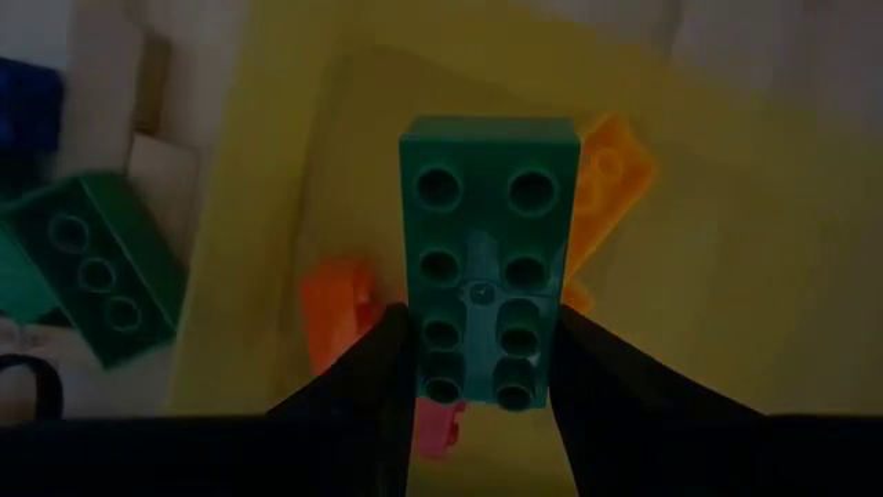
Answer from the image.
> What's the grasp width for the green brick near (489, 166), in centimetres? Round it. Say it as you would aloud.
three centimetres
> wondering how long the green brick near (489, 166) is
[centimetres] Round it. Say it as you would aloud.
six centimetres
